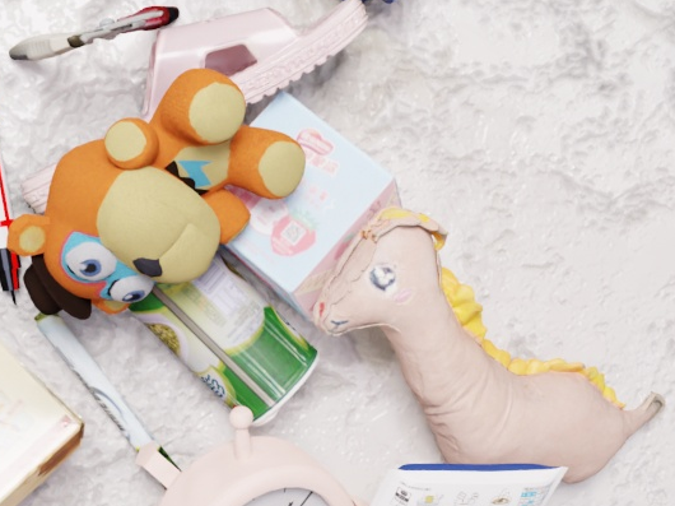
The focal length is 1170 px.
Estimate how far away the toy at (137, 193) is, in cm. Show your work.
Edges: (34, 304), (286, 134)
Physical span ≈ 17.2 cm
Span in the image = sqrt((286 - 34)^2 + (304 - 134)^2) = 304 px
Depth = focal length * physical span / span in the image = 1170 * 17.2 / 304 = 66.2 cm
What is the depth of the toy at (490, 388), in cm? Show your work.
Edges: (339, 259), (606, 466)
Physical span ≈ 21.7 cm
Span in the image = sqrt((606 - 339)^2 + (466 - 259)^2) = 338 px
Depth = focal length * physical span / span in the image = 1170 * 21.7 / 338 = 75.1 cm
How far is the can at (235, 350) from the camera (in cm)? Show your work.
Edges: (155, 286), (280, 408)
Physical span ≈ 11.2 cm
Span in the image = sqrt((280 - 155)^2 + (408 - 286)^2) = 175 px
Depth = focal length * physical span / span in the image = 1170 * 11.2 / 175 = 74.9 cm
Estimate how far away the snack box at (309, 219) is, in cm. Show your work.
Edges: (269, 103), (397, 204)
Physical span ≈ 10.2 cm
Span in the image = sqrt((397 - 269)^2 + (204 - 103)^2) = 163 px
Depth = focal length * physical span / span in the image = 1170 * 10.2 / 163 = 73.2 cm
